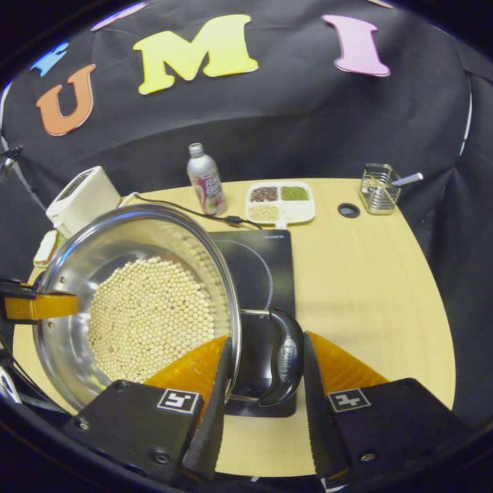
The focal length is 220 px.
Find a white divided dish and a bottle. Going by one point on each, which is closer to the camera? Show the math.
White divided dish: pixel (295, 209), depth ≈ 48.9 cm
Bottle: pixel (203, 175), depth ≈ 42.9 cm
Depths: 42.9 < 48.9
Answer: bottle
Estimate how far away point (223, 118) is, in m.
0.52
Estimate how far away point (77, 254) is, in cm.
20.0
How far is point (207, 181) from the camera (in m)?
0.44
